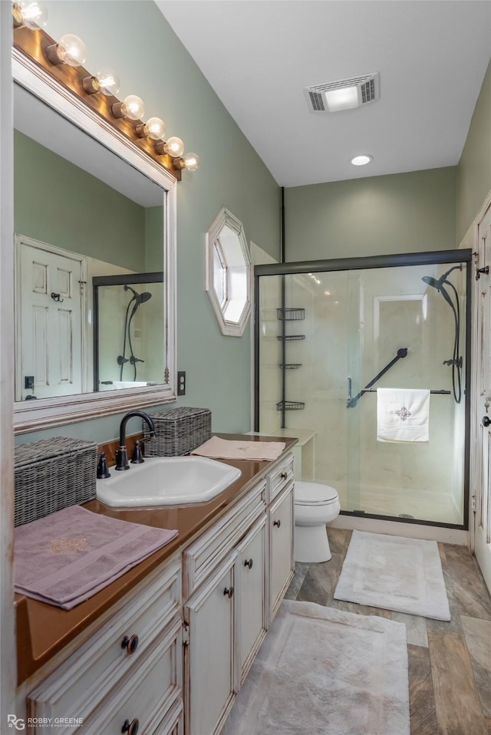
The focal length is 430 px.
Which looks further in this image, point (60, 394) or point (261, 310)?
point (261, 310)

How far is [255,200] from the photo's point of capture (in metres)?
3.22

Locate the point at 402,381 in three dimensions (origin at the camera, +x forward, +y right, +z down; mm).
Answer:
(3023, 1110, 100)

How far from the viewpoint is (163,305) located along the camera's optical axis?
189cm

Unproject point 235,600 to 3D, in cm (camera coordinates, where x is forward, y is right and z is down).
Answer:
(138, -3, 75)

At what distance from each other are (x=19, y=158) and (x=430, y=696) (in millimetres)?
2212

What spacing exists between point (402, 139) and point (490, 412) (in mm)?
2010

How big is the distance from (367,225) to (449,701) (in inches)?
128

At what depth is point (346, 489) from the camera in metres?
3.16

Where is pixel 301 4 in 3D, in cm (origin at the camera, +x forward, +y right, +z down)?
(189, 25, -160)

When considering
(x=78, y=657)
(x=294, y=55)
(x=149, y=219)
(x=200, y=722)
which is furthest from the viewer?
(x=294, y=55)

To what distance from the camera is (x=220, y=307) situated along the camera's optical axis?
2.52 metres

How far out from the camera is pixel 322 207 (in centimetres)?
381

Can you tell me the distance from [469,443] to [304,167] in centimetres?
245

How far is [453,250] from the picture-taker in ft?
9.22

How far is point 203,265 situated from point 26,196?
1.15 meters

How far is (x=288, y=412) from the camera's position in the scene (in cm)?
340

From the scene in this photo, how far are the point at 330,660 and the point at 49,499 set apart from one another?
1.34 meters

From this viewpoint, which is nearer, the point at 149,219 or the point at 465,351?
the point at 149,219

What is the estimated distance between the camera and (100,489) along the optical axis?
128 cm

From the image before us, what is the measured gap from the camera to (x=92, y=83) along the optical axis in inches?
55.1

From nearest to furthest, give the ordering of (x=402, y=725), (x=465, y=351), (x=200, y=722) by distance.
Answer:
(x=200, y=722) < (x=402, y=725) < (x=465, y=351)

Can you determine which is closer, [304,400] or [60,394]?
[60,394]
